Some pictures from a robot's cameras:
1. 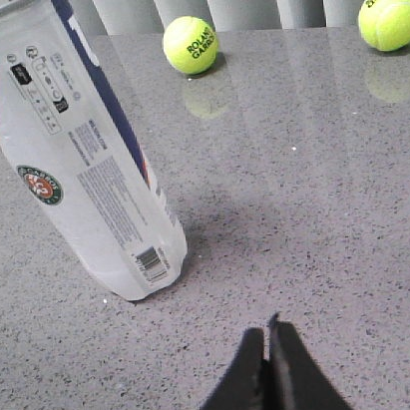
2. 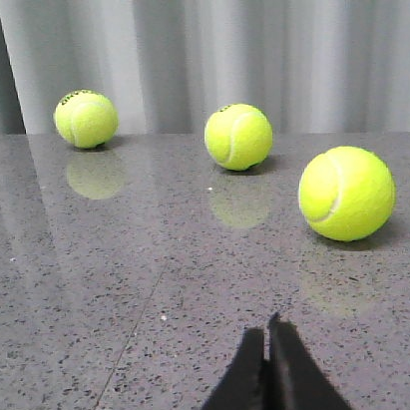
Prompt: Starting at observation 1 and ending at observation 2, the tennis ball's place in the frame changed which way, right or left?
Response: Right

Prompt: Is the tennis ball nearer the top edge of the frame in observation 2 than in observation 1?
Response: No

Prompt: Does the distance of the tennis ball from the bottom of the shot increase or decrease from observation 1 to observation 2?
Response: Decrease

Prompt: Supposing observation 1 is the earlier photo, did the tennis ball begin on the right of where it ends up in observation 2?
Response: No

